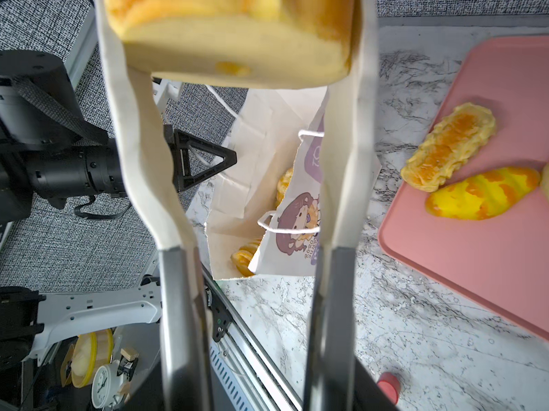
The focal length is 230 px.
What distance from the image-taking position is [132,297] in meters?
0.44

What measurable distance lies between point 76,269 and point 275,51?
861 millimetres

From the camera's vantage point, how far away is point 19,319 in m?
0.32

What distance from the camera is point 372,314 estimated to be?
0.41 meters

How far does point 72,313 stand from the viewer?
0.36 m

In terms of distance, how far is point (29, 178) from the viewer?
0.655ft

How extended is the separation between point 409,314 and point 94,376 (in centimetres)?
91.5

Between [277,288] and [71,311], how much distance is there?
0.37 metres

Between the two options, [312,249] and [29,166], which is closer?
[29,166]

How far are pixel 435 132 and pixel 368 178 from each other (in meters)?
0.41

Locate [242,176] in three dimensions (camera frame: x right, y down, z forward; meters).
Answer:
(-0.045, -0.038, 0.309)

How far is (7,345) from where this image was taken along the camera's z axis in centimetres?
30.3

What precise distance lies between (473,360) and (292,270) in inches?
10.93

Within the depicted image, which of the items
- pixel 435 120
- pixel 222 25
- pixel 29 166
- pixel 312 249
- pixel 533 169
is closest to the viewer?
pixel 222 25

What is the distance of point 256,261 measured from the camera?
0.24 metres

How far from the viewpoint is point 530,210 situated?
33.9 cm

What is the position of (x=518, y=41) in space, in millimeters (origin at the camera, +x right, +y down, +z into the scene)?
(389, -247, 386)

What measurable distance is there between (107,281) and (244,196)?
70.9 cm

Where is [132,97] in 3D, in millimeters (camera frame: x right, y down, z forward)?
(-40, -29, 62)

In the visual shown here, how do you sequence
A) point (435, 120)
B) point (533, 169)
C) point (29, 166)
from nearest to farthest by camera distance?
point (29, 166)
point (533, 169)
point (435, 120)

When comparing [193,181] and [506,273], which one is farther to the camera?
[506,273]

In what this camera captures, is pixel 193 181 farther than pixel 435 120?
No

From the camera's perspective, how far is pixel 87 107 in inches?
20.24
